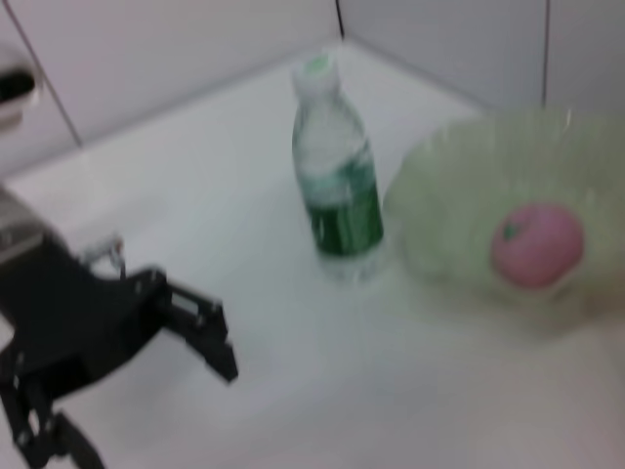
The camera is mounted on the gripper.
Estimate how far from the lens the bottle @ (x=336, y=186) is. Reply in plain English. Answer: The bottle @ (x=336, y=186) sits about 429 mm away.
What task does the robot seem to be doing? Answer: Possibly reaching to pick something up
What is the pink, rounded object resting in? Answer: A pale green bowl
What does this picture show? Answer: A blurry view of a black robotic gripper over a white surface, with a clear and green plastic bottle and a pale green bowl holding a pink, rounded object.
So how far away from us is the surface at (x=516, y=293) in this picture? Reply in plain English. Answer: Maybe 409 mm.
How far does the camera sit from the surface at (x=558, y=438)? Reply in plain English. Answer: Around 357 mm.
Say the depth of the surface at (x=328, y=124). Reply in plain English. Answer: 411 mm or so.
